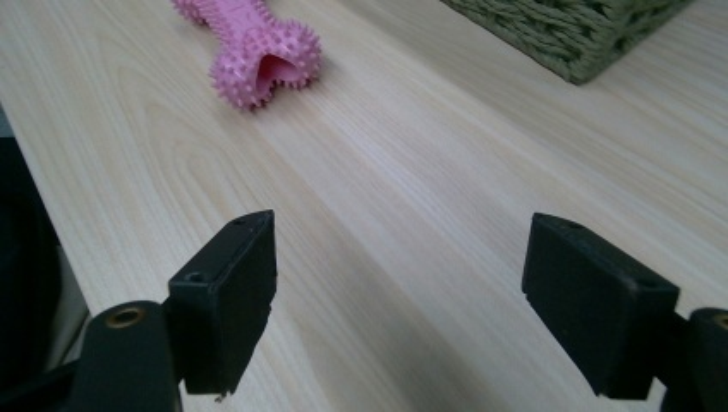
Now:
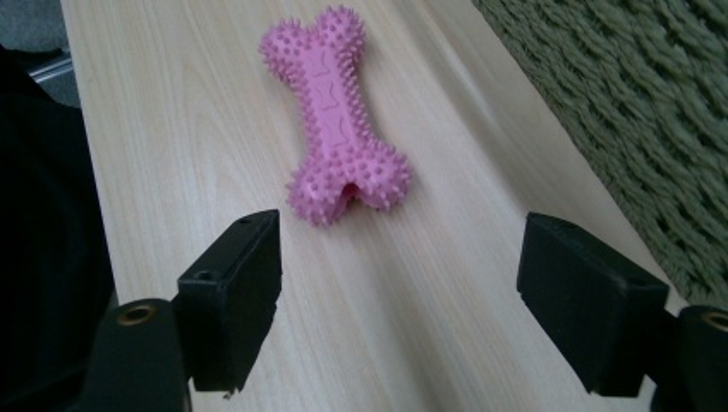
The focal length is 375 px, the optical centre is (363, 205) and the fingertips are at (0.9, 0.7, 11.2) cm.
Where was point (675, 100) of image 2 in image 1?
out of view
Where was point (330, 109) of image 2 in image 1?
[237, 9]
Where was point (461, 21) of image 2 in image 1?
out of view
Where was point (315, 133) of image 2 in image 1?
[226, 28]
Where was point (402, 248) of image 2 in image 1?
[331, 113]
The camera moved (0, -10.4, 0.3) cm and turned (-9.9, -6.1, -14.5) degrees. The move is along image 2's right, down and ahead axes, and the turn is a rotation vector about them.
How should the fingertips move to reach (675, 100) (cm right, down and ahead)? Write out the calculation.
Match in image 1: out of view, so can't triangulate
Estimated depth ≈ 13.1 cm
Right of the camera = (x - centre x) × depth / focal length = (675 - 363) × 13.1 / 375 = 10.9 cm
Down from the camera = (y - centre y) × depth / focal length = (100 - 205) × 13.1 / 375 = -3.7 cm
From the fingertips = (right, down, depth) - fingertips = (10.9, -3.7, 13.1) - (0.9, 0.7, 11.2) = (10.0, -4.4, 1.9) cm
Between the fingers? no
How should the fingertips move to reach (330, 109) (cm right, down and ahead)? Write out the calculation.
Match in image 1: (237, 9)
Lens distortion: small
Without the rotation = (237, 9) rotated by (9.9, 6.1, 14.5) degrees = (333, -100)
Parallax in y = -100 - 109 = -209 px
Pixels from centre = -100 - 205 = -305 px
Depth = (focal length × move down - pixels from centre × move ahead) / parallax = (375 × (-10.4) - (-305) × 0.3) / (-209) = (-3900 - (-91.5)) / (-209) = -3808.5 / (-209) = 18.2 cm
Right of the camera = (x - centre x) × depth / focal length = (330 - 363) × 18.2 / 375 = -1.6 cm
Down from the camera = (y - centre y) × depth / focal length = (109 - 205) × 18.2 / 375 = -4.7 cm
From the fingertips = (right, down, depth) - fingertips = (-1.6, -4.7, 18.2) - (0.9, 0.7, 11.2) = (-2.5, -5.4, 7.0) cm
Between the fingers? no
